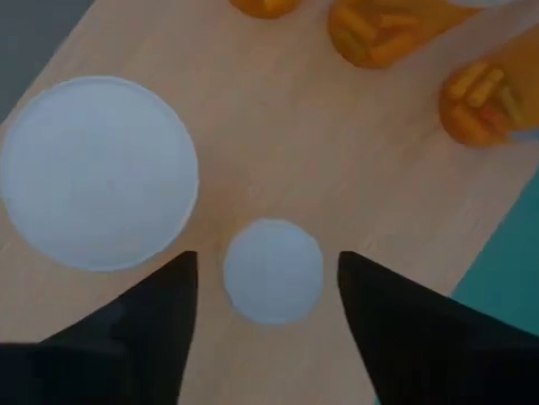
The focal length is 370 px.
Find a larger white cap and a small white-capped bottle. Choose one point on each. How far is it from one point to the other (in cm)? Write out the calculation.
Larger white cap: pixel (98, 171), depth ~ 7.7 cm
Small white-capped bottle: pixel (273, 271), depth ~ 8.9 cm
Difference across the image ~ 4.5 cm
Depth difference = 8.9 - 7.7 = 1.2 cm
Total distance = sqrt(difference across the image**2 + depth difference**2) = sqrt(4.5**2 + 1.2**2) = 4.7 cm
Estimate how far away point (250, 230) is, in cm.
8.8
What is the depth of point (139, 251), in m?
0.080
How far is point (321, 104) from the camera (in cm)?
14.8
